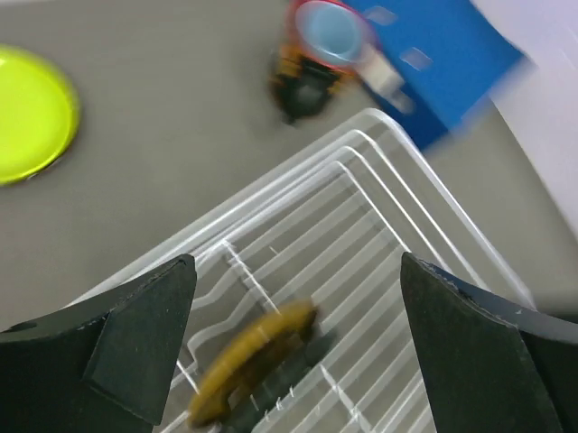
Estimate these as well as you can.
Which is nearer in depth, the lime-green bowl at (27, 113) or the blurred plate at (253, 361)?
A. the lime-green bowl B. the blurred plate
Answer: B
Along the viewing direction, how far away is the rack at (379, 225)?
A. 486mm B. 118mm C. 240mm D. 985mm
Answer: A
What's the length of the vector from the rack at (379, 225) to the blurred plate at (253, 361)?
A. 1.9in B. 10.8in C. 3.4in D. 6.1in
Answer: B
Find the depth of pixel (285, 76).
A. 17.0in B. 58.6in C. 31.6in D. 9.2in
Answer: A
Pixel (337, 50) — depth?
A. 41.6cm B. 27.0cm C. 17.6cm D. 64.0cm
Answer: A
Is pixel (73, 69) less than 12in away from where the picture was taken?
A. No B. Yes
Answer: A
